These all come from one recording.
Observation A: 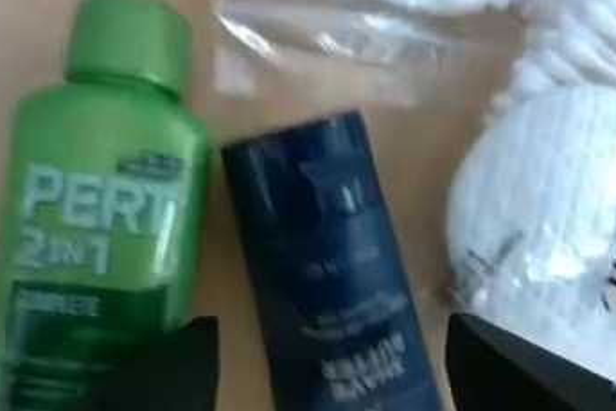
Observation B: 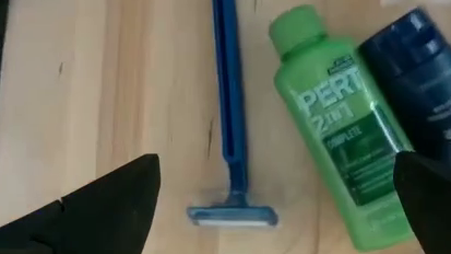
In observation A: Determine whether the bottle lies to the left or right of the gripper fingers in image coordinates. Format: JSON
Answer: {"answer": "left"}
